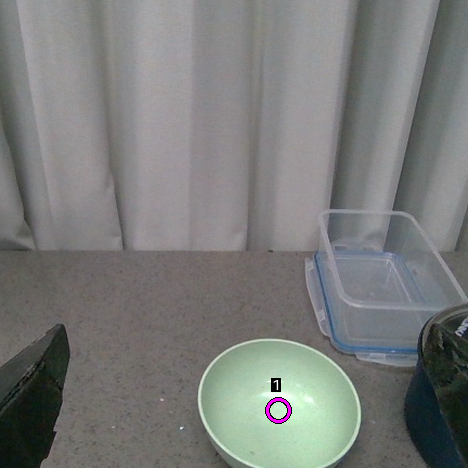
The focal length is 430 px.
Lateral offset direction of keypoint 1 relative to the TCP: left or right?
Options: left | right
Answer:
right
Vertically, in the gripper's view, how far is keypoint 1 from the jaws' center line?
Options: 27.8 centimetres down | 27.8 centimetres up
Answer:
27.8 centimetres down
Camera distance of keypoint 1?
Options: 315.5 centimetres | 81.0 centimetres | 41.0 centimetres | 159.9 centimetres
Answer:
41.0 centimetres
